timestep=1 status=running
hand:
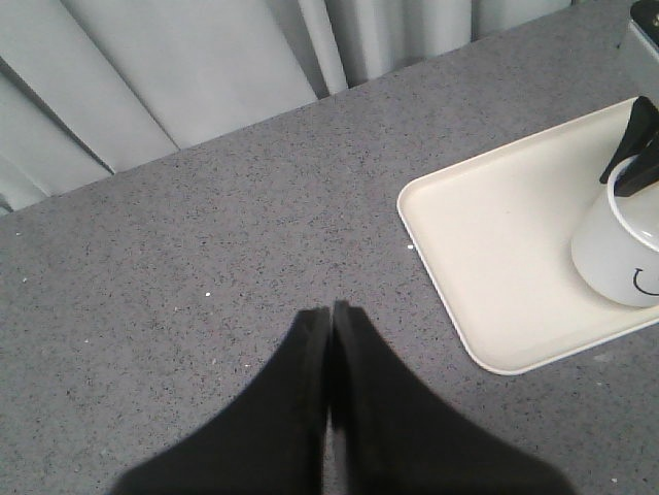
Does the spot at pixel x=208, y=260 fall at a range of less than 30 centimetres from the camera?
No.

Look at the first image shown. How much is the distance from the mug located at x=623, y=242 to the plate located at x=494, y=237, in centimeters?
They're about 13.9 centimetres apart.

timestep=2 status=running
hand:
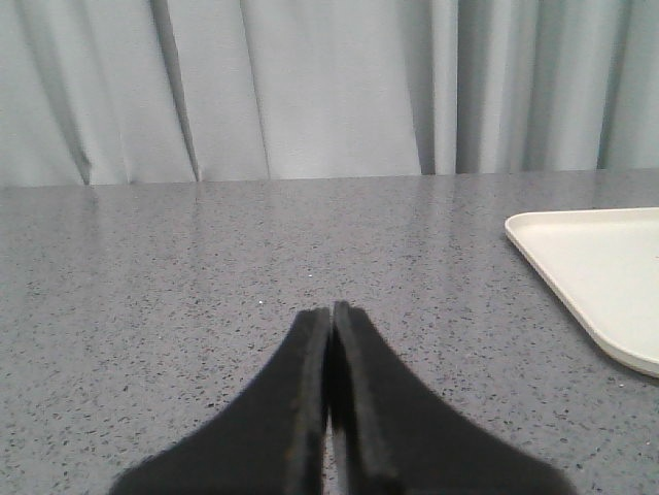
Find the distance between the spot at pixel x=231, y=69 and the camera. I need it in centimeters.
Estimated at 57.3 centimetres.

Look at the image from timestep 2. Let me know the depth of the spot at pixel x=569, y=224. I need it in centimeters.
It's roughly 43.9 centimetres from the lens.

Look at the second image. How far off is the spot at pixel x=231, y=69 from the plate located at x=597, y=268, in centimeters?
Around 42.3 centimetres, point to point.

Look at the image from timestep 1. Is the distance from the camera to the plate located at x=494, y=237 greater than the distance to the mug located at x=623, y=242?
Yes.

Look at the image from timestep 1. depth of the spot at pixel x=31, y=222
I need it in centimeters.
Depth: 63.7 centimetres.

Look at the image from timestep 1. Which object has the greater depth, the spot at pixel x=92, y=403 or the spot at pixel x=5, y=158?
The spot at pixel x=5, y=158 is farther.

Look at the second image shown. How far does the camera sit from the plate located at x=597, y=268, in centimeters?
Roughly 36.1 centimetres.

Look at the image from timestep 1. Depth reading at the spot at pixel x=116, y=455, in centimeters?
It's about 44.7 centimetres away.

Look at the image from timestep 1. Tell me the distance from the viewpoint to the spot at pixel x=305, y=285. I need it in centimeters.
That's 50.5 centimetres.

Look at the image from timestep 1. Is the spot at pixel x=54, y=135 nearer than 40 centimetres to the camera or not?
No.

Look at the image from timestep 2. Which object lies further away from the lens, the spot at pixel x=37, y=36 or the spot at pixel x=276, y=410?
The spot at pixel x=37, y=36, it's more distant.

